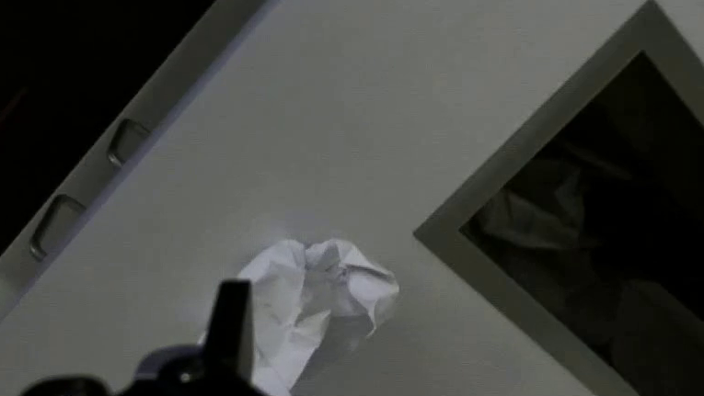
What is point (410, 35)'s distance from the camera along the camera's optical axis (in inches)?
12.79

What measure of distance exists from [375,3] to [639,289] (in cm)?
20.3

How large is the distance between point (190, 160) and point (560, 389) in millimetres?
265

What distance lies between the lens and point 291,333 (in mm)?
312

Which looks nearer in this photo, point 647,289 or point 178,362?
point 178,362

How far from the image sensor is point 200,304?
1.129 feet

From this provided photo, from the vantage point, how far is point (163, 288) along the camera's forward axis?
0.337m

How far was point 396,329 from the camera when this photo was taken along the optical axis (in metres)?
0.377

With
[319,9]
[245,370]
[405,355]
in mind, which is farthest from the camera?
[405,355]

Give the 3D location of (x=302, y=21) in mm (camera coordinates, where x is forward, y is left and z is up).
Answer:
(311, 23, 80)

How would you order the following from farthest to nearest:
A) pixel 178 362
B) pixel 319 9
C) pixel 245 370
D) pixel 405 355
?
pixel 405 355, pixel 319 9, pixel 245 370, pixel 178 362

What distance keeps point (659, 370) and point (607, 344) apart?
0.293 meters

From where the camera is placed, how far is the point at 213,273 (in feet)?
1.116

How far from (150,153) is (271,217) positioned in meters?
0.067

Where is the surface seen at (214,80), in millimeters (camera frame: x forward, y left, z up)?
(310, 63, 54)

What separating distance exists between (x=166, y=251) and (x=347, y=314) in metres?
0.096

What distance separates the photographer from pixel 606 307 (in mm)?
408

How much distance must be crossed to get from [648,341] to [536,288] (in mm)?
246

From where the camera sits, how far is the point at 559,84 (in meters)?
0.351

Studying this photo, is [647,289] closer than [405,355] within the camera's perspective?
Yes

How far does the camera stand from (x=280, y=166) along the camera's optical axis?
33.0 cm

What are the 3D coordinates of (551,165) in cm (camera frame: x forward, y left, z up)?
(36.6, -10.5, 1.7)

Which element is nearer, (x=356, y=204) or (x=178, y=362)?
(x=178, y=362)
